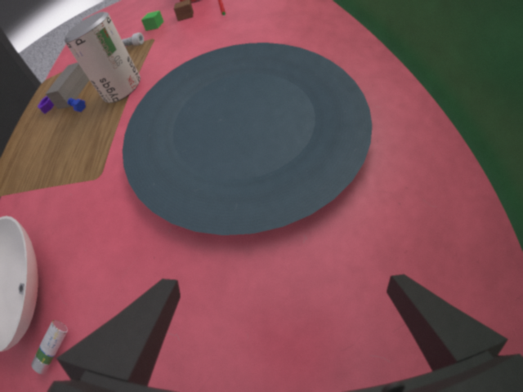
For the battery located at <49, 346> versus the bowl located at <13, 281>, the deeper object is the bowl.
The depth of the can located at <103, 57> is 25.6 cm.
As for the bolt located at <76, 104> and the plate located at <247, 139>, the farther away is the bolt.
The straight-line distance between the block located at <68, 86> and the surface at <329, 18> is 45.2 cm.
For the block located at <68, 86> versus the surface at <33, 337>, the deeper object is the block located at <68, 86>.
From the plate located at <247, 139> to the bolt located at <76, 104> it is 28.3 cm.
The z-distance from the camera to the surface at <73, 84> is 33.6 cm.
